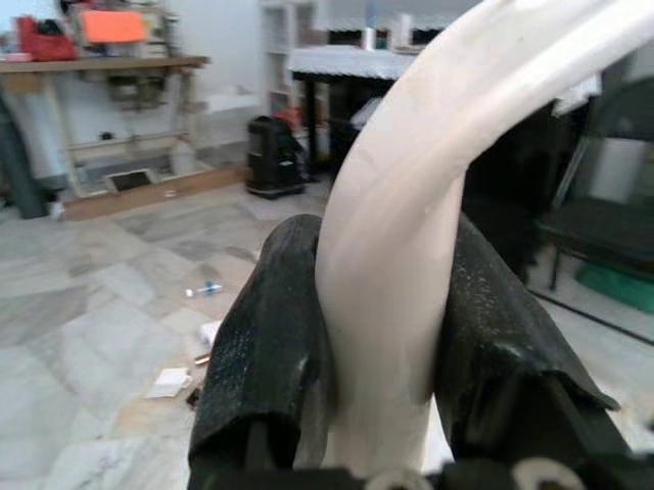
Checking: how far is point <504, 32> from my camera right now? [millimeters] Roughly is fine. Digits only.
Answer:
87
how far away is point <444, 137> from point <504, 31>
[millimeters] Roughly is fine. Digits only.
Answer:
24
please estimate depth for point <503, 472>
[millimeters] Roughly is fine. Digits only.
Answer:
79
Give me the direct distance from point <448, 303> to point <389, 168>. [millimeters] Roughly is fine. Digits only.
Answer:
38
